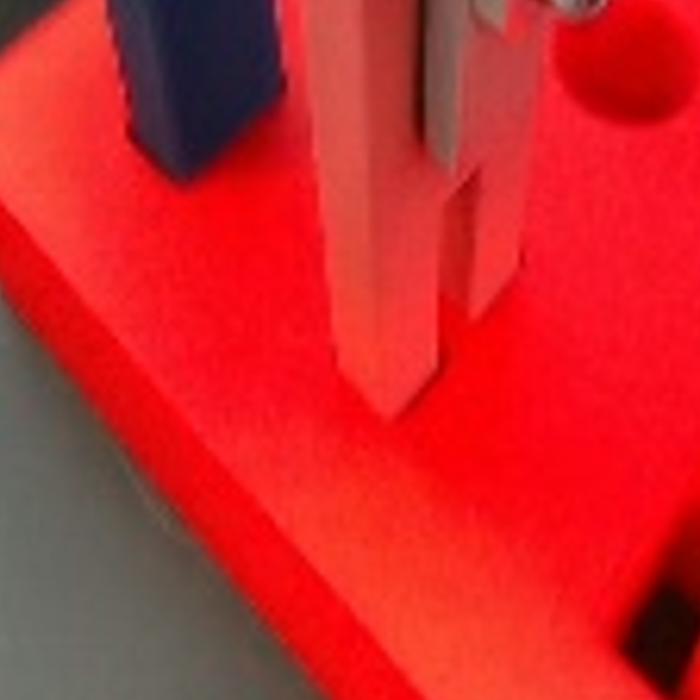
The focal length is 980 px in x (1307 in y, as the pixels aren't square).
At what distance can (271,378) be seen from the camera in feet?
0.643

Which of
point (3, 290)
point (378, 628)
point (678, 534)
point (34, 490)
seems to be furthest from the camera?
point (3, 290)

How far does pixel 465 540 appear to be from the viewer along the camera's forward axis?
0.179 metres

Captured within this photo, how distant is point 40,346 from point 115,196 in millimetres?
58

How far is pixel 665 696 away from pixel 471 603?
2.56 inches

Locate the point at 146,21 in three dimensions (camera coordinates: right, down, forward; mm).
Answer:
(-40, -49, 191)

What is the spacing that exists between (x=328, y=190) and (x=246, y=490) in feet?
0.166

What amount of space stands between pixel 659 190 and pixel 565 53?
45 mm

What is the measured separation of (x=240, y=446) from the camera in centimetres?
19.0

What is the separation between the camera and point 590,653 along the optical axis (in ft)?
0.555

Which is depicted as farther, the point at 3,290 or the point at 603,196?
the point at 3,290

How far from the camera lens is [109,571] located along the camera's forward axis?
233 mm

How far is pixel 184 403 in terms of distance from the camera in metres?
0.195

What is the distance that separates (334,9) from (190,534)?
5.24 inches

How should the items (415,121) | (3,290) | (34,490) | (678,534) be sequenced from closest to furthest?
(415,121)
(678,534)
(34,490)
(3,290)

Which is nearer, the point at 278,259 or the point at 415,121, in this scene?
the point at 415,121

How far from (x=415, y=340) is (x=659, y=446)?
4.9cm

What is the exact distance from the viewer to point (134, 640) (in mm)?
226

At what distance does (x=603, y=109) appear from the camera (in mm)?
263

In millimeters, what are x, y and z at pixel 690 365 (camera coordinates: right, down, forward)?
(68, 2, 193)

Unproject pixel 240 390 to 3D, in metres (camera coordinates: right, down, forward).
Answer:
(-0.022, 0.006, 0.195)

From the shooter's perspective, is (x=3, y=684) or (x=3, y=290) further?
(x=3, y=290)

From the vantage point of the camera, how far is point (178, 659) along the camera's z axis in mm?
224
